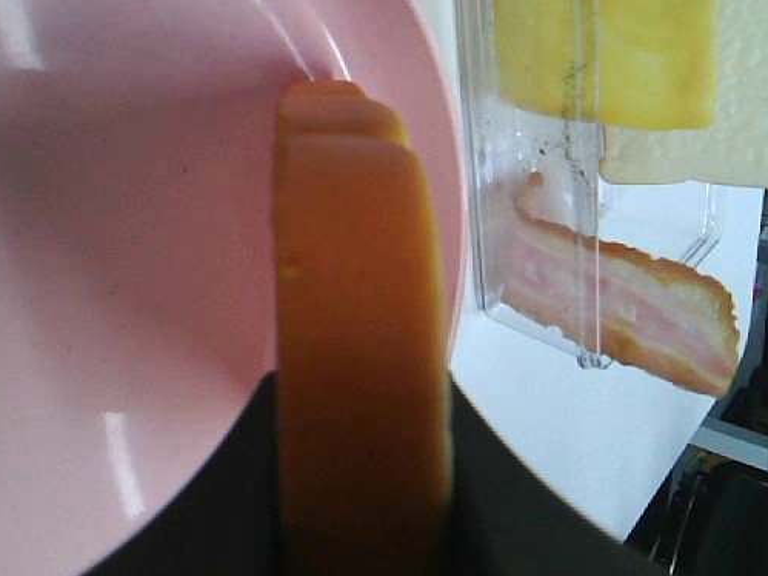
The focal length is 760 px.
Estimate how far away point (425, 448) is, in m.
0.079
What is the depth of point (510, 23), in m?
0.250
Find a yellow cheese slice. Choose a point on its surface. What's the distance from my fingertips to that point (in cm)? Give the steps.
Where the fingertips would meet: at (349, 424), depth: about 12.1 cm
Yellow cheese slice: at (637, 19), depth: about 21.6 cm
Ahead = object depth - fingertip depth = 21.6 - 12.1 = 9.5 cm
Right of the fingertips: about 8.2 cm
Down from the fingertips: about -9.0 cm
Straight-line distance = sqrt(ahead^2 + right^2 + down^2) = sqrt(9.5^2 + 8.2^2 + (-9.0)^2) = 15.4 cm
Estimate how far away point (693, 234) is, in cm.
36.1
